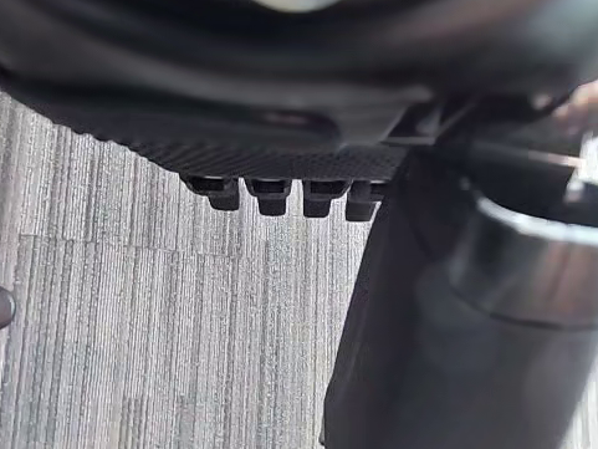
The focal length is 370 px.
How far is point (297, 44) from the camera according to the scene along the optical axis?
4.0cm

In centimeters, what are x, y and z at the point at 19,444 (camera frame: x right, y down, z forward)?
(-36.4, 28.6, 45.7)

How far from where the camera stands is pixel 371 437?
5.7cm

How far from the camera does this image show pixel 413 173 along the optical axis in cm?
5.3

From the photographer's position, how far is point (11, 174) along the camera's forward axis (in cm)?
51.4

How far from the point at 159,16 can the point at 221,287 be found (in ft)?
1.825

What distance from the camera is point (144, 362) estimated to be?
0.520 meters

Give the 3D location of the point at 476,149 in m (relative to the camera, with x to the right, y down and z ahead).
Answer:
(0.022, -0.009, 0.047)

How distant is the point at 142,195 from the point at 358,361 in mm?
561

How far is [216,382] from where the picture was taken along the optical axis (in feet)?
1.786

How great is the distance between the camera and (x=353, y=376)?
60mm

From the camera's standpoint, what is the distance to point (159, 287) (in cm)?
54.5

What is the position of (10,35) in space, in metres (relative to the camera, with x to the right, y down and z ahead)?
(-0.032, -0.021, 0.043)

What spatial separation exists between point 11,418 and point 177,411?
8.03 inches

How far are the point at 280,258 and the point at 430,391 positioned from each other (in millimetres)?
561

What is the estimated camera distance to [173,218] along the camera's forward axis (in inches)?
22.39

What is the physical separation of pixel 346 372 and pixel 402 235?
0.027m

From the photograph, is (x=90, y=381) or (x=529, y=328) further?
(x=90, y=381)

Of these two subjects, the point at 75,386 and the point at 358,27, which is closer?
the point at 358,27

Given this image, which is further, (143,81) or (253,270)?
(253,270)

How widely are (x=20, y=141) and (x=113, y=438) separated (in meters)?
0.428
